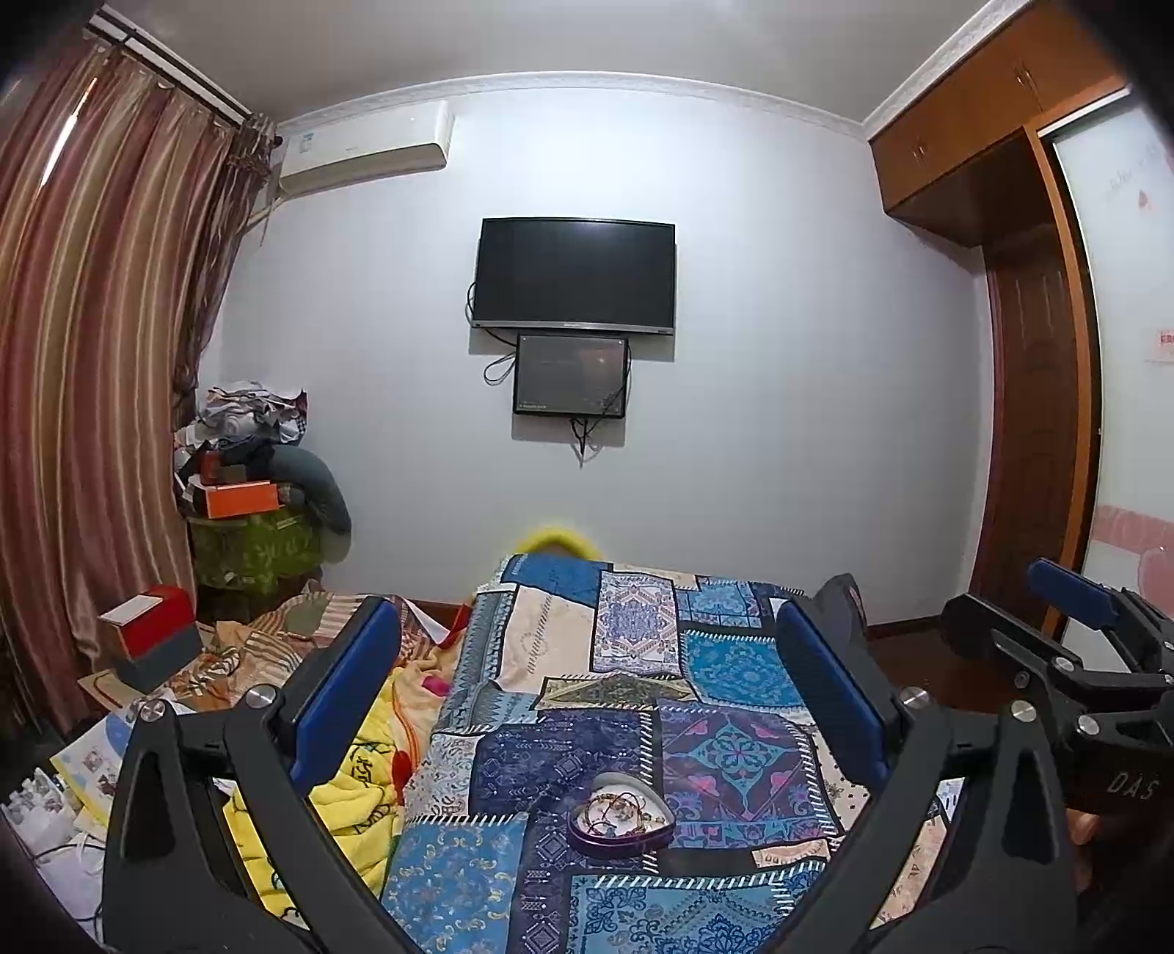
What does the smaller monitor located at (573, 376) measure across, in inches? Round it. around 16 inches
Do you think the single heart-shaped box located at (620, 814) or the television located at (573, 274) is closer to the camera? the single heart-shaped box
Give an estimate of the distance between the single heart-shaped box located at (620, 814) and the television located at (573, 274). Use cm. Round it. around 158 centimeters
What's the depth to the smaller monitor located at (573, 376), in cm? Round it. around 156 centimeters
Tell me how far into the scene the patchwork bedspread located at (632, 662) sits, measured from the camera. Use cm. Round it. around 78 centimeters
